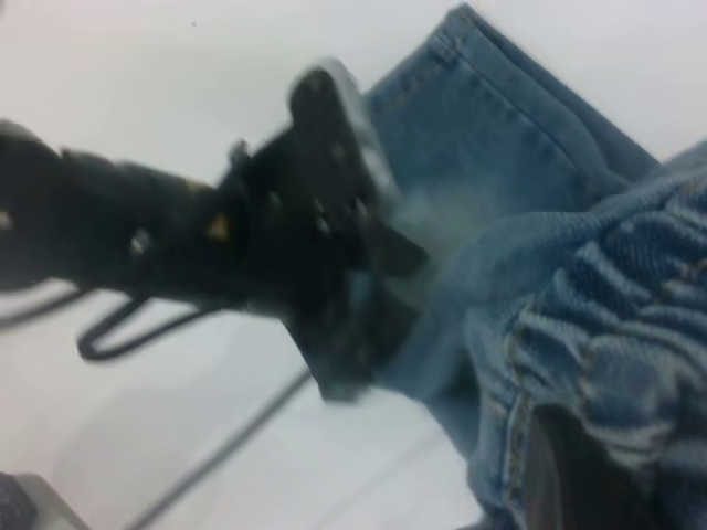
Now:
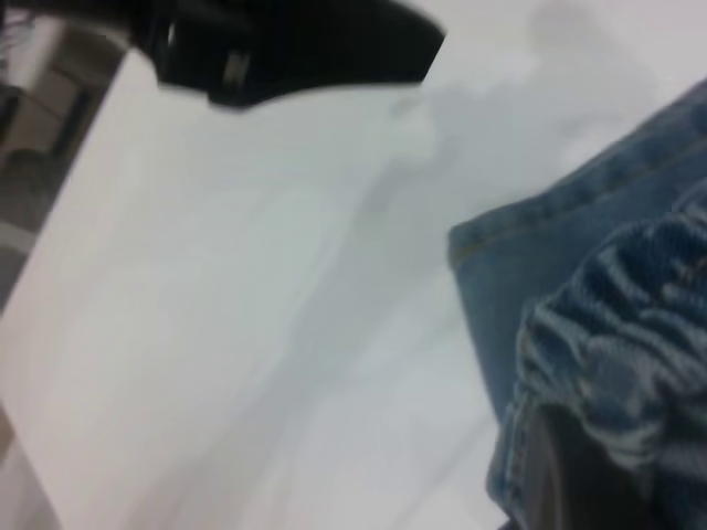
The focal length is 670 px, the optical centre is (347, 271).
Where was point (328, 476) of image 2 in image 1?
[191, 342]
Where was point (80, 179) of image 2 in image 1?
out of view
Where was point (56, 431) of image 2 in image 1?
out of view
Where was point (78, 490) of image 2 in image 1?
out of view
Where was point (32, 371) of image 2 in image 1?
out of view
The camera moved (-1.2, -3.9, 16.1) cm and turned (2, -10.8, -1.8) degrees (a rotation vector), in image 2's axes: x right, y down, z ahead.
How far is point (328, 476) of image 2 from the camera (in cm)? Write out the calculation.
In image 1: (191, 342)
Lens distortion: small
With the camera's turn undone = (191, 342) rotated by (-2, 10.8, 1.8) degrees = (317, 361)
Shift in y = 361 − 476 = -115 px
Pixels from centre = 361 − 271 = 90 px
Depth = (focal length × move down − pixels from centre × move ahead) / shift = (670 × (-3.9) − 90 × 16.1) / (-115) = (-2613 − 1449) / (-115) = -4062 / (-115) = 35.3 cm
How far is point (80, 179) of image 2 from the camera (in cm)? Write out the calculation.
In image 1: out of view, so can't triangulate
Depth ≈ 70.8 cm
